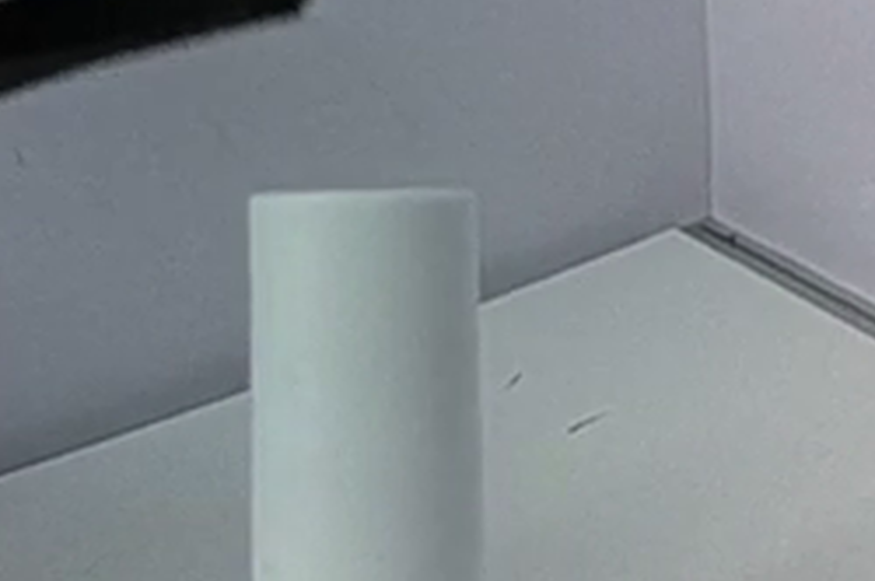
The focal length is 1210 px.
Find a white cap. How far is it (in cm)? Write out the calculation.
Position in the image: (365, 281)
Opposite edges: (253, 426), (481, 422)
Size in the image = sqrt((481 - 253)**2 + (426 - 422)**2) = 228 px
True size ~ 1.5 cm
Distance from the camera = focal length * true size / size in the image = 1210 * 1.5 / 228 = 8.0 cm
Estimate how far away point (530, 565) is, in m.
0.563
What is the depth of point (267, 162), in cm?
74.7
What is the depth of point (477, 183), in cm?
81.9
